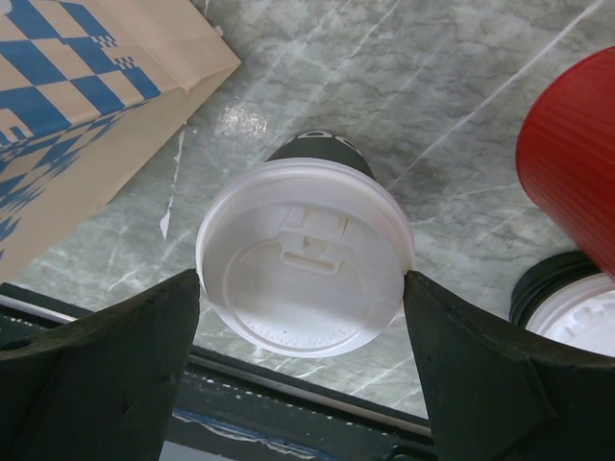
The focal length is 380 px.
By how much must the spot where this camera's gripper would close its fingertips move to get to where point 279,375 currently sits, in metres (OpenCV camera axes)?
(-0.028, 0.118, 0.201)

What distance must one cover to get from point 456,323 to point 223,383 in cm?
32.4

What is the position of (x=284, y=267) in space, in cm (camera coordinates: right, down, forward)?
(-1.1, 1.4, 14.0)

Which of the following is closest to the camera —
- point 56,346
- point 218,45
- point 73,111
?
point 56,346

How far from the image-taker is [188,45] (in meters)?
0.17

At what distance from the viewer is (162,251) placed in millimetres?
293

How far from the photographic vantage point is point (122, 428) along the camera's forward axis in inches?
3.46

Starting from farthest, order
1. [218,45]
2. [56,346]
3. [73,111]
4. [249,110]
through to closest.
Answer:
[249,110] → [218,45] → [73,111] → [56,346]

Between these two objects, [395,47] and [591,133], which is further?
[395,47]

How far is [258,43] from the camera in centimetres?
21.5

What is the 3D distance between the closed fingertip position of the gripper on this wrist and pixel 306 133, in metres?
0.12

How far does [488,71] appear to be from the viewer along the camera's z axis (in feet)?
0.69

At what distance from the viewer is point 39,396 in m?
0.06

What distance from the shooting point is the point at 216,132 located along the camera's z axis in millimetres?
242

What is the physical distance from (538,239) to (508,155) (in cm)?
6.8

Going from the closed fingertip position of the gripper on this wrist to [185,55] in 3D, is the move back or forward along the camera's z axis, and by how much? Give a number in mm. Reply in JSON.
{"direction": "forward", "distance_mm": 19}

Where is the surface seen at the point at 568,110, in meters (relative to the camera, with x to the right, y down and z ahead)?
(0.126, -0.059, 0.186)

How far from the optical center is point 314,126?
235mm

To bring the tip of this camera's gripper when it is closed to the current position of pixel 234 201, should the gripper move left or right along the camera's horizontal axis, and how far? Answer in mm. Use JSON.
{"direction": "left", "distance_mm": 22}

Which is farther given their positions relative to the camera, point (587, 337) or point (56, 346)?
point (587, 337)

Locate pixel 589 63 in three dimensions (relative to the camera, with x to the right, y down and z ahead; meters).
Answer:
(0.145, -0.087, 0.197)

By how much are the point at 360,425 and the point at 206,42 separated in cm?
35.6

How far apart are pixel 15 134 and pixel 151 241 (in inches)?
8.44

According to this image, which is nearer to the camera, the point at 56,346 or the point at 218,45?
the point at 56,346

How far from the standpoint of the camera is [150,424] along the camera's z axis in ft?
0.34

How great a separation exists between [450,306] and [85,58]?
132 mm

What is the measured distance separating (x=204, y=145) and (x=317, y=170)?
144 mm
